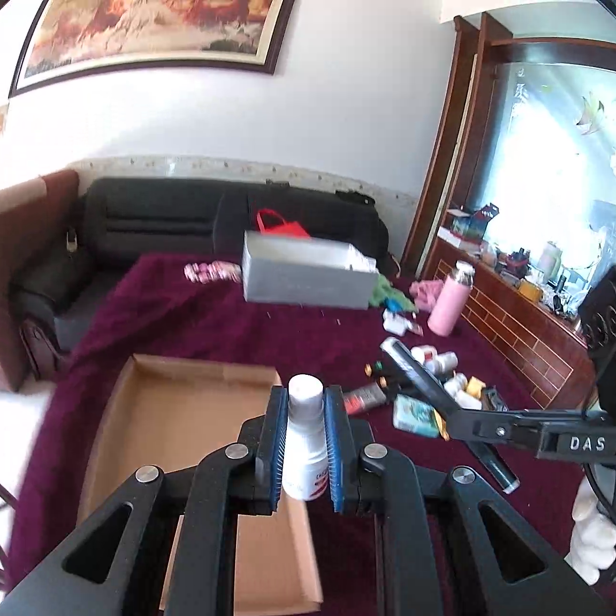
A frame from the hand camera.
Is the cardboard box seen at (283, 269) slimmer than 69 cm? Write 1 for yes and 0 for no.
1
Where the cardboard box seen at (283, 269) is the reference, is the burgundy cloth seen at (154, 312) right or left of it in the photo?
left
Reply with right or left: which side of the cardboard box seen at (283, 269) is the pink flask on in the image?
right
